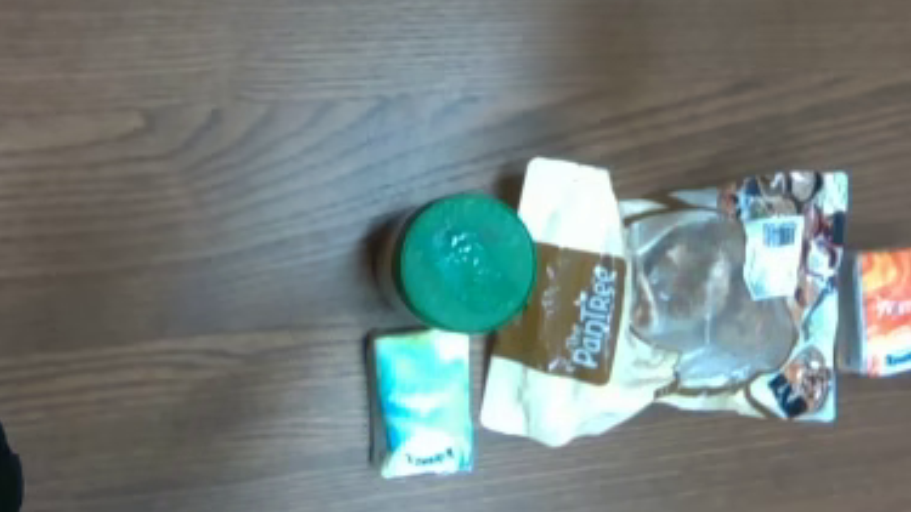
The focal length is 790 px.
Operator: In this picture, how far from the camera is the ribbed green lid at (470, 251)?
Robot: Around 36.9 centimeters.
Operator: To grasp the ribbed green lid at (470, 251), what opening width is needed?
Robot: Around 6.5 centimeters.
